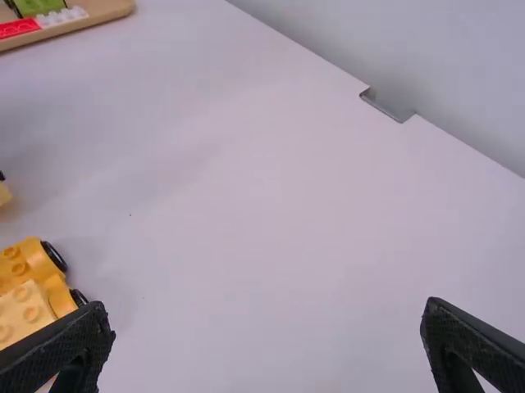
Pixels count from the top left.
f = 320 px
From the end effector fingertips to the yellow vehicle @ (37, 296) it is 169 mm.
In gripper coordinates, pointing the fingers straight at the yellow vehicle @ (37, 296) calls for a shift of 137 mm to the left and 63 mm down.
